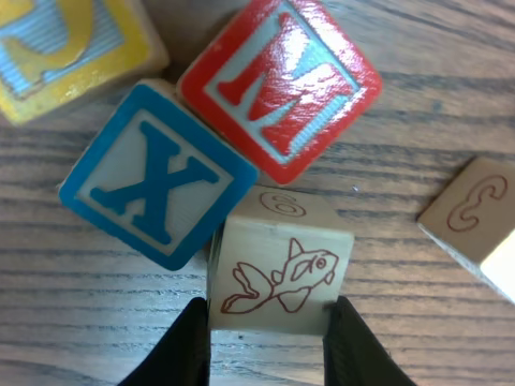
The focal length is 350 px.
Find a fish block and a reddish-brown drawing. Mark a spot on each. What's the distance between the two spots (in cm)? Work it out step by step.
Fish block: pixel (281, 246), depth ≈ 7.9 cm
Reddish-brown drawing: pixel (308, 271), depth ≈ 8.1 cm
Gap in the image plane ≈ 0.9 cm
Depth gap = 8.1 - 7.9 = 0.2 cm
Straight-line distance = √(gap in the image plane² + depth gap²) = √(0.9² + 0.2²) = 0.9 cm
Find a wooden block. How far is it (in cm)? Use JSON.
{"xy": [513, 221], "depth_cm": 8.6}
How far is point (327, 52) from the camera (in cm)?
6.7
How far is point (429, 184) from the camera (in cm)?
11.2
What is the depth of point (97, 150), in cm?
6.6
